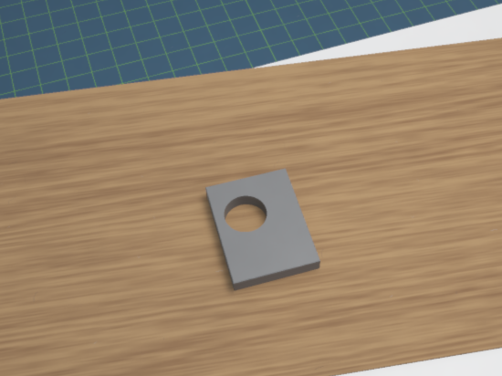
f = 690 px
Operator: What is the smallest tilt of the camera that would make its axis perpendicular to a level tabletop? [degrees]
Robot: ~35°
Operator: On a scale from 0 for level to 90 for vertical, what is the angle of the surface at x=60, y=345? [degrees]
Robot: ~0°
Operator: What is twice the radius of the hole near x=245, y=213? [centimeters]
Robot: ~3.0 cm
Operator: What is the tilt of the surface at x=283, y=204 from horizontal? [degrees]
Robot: ~0°
